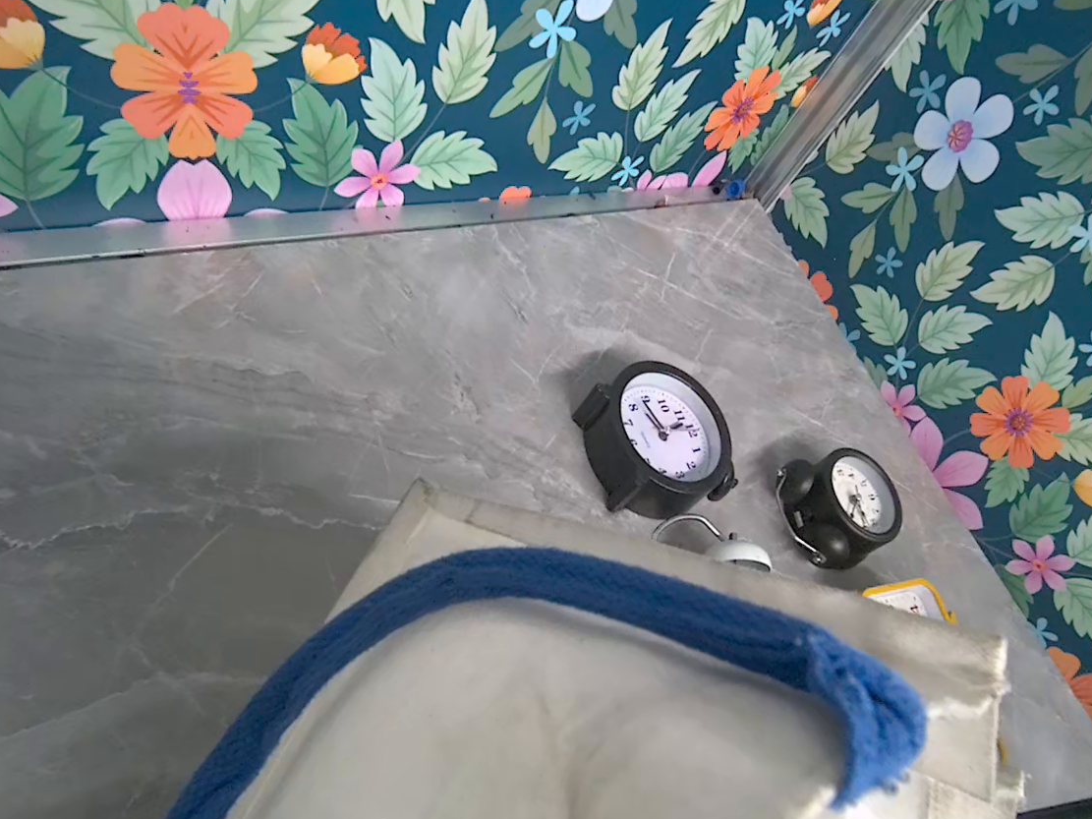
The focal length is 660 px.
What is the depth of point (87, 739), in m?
0.29
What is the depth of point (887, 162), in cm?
66.9
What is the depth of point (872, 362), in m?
0.74
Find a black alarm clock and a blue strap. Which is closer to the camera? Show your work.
Black alarm clock: at (651, 422), depth ~ 47.5 cm
Blue strap: at (821, 664), depth ~ 10.6 cm
Depths: 10.6 < 47.5
Closer to the camera: blue strap
